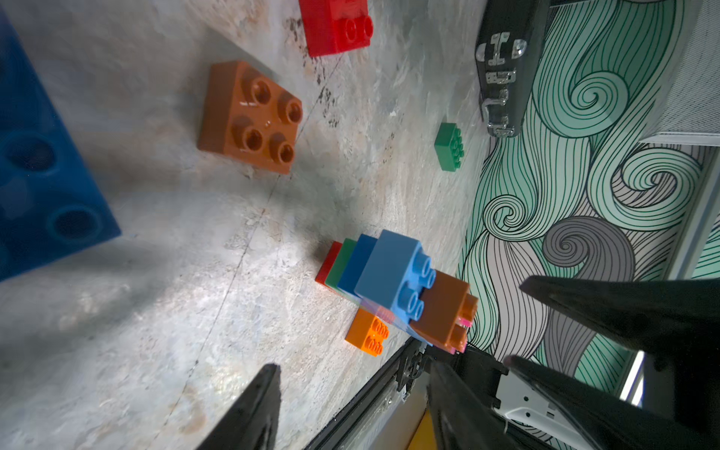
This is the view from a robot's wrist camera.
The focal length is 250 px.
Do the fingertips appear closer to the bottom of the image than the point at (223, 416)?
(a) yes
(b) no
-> (b) no
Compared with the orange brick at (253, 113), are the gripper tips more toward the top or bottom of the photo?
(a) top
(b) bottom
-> (b) bottom
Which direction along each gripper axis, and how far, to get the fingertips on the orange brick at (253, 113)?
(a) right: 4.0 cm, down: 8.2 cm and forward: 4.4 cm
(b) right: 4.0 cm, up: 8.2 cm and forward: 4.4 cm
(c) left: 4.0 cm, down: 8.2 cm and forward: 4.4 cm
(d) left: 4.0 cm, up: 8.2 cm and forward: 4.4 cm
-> (d) left: 4.0 cm, up: 8.2 cm and forward: 4.4 cm
